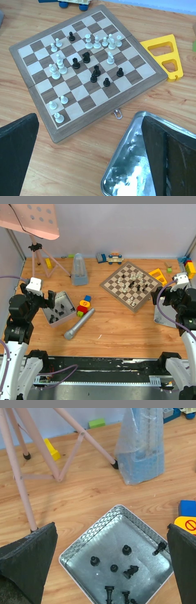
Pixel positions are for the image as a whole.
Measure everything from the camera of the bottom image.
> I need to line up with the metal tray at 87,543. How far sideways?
5.7 cm left, roughly.
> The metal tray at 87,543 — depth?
It's 42.4 cm away.
